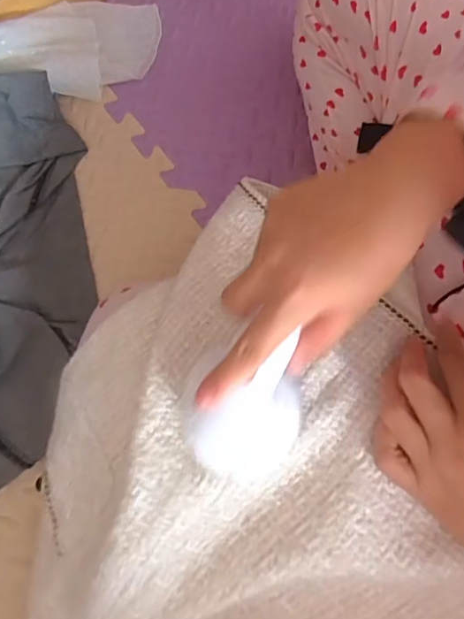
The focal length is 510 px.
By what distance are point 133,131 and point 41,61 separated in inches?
5.84

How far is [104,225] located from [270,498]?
1.133ft

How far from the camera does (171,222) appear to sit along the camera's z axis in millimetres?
605

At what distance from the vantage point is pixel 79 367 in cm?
45.9

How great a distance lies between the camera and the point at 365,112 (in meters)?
0.49

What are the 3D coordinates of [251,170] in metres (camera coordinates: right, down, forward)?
(0.024, -0.186, 0.613)

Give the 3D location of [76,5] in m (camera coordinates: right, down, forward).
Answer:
(-0.217, -0.419, 0.595)

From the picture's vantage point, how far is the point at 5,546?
57.9cm

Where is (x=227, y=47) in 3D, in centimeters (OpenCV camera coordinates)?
(-0.7, -37.5, 63.4)

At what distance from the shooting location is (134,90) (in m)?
0.62

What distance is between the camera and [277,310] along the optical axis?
28.9 cm

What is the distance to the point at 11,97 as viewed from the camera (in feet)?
1.84

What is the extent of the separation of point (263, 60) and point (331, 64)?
0.558ft

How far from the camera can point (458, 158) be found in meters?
0.27

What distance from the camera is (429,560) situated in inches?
15.19
